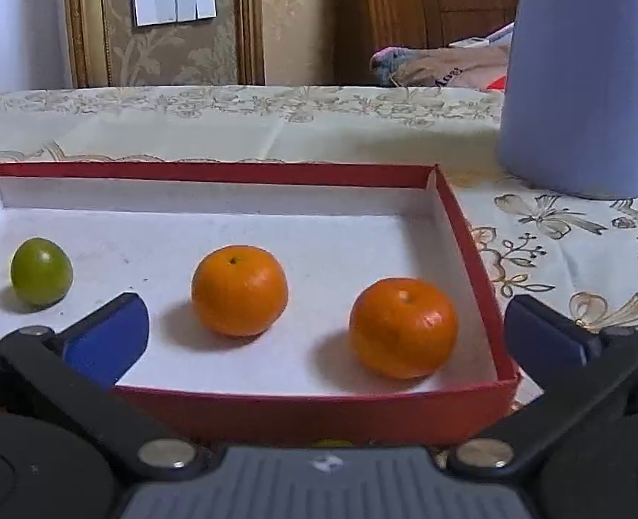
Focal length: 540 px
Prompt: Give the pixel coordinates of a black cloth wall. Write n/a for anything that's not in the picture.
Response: n/a

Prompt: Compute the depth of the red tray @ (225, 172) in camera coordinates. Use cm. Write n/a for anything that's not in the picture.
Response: 33.8cm.

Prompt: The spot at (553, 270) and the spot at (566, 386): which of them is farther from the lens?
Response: The spot at (553, 270).

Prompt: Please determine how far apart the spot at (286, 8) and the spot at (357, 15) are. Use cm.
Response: 16.8cm.

